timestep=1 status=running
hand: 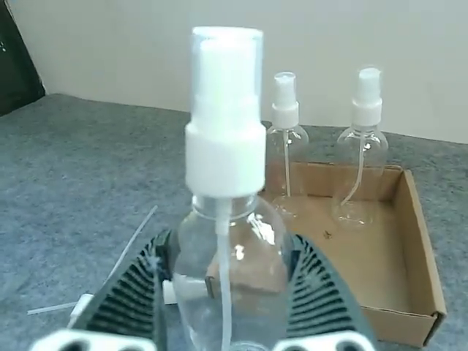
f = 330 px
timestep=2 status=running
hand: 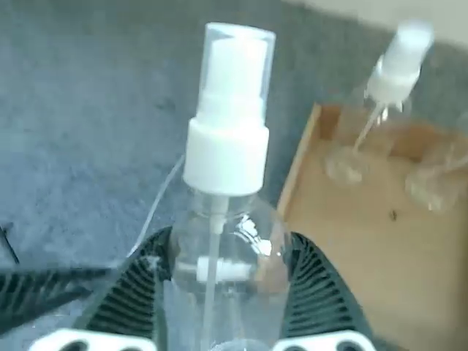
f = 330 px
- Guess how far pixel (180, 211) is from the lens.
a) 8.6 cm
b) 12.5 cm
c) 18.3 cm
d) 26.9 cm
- d
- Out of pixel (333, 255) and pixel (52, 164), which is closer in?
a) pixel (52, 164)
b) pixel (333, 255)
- b
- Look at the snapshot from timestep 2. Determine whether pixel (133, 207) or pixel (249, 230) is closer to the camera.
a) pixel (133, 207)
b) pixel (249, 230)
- b
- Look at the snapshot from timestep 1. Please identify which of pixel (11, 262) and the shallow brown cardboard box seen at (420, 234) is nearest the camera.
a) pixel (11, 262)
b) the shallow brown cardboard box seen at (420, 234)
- b
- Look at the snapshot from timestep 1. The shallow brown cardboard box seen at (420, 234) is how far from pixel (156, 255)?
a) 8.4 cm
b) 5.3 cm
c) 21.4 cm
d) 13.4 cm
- c
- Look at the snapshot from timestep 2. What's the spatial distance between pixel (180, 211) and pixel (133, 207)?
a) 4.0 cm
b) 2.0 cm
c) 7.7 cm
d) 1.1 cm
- a
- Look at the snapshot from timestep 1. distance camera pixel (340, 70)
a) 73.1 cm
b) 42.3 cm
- b
